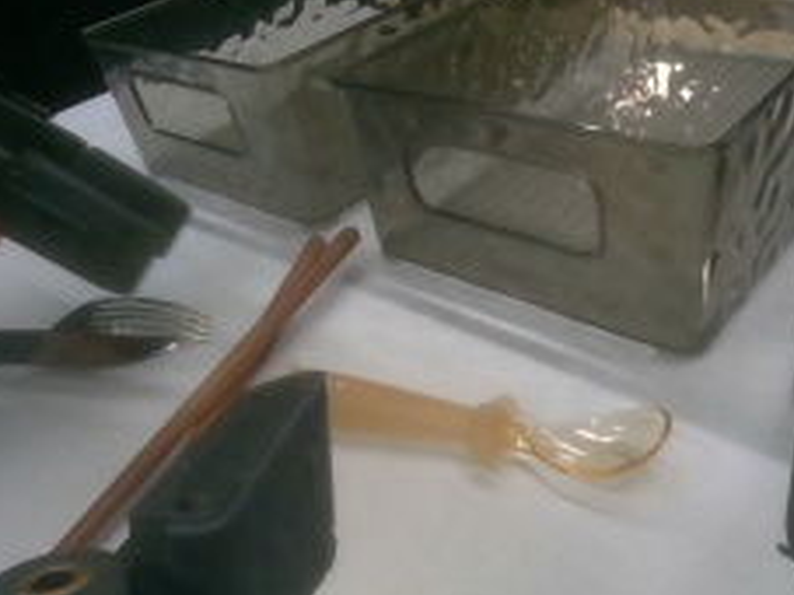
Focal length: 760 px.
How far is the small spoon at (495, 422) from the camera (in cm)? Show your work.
Actual size: about 2.2 cm
Edges: (492, 465), (498, 399)
Size in pixels = sqrt((498 - 492)^2 + (465 - 399)^2) = 66 px
Depth = focal length * actual size / size in pixels = 760 * 2.2 / 66 = 25.3 cm
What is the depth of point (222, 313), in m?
0.311
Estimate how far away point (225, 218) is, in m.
0.371
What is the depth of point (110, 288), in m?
0.227
